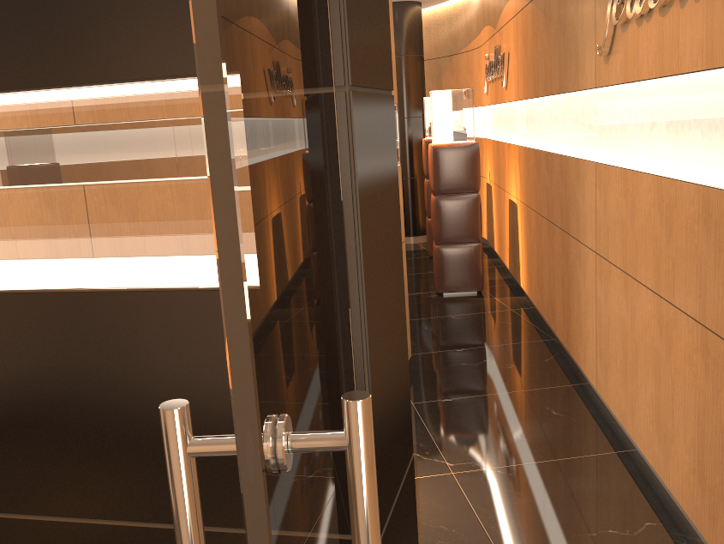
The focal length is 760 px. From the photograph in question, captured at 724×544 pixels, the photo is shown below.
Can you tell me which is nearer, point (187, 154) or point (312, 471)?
point (312, 471)

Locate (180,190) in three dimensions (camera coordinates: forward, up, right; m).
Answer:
(1.47, 0.16, -0.35)

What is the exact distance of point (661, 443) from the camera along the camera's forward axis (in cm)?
336

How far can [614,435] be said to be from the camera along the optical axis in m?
4.11

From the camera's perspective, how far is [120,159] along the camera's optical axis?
148 cm

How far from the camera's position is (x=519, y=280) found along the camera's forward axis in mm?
7407

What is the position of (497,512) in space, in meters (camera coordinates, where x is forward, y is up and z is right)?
(3.40, -1.08, 0.61)

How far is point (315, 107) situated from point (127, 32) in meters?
0.58

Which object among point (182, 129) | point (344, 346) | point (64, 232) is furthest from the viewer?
point (64, 232)

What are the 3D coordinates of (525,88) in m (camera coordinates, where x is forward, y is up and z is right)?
(6.48, 1.56, 1.40)

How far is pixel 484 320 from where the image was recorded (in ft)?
21.6

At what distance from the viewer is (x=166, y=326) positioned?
5.01 ft

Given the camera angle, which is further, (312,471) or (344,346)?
(344,346)

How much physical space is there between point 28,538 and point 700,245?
2375 mm

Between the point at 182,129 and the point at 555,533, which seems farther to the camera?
the point at 555,533

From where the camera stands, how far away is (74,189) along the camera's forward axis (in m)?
1.52

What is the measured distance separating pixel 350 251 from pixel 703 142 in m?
1.87

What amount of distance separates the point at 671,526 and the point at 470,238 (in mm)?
4482

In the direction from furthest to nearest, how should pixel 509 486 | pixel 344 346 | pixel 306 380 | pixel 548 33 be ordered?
pixel 548 33, pixel 509 486, pixel 344 346, pixel 306 380

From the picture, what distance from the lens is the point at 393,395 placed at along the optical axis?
1.67m

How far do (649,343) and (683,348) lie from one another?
1.44 feet

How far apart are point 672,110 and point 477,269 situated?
4.51m

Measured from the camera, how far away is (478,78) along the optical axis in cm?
996
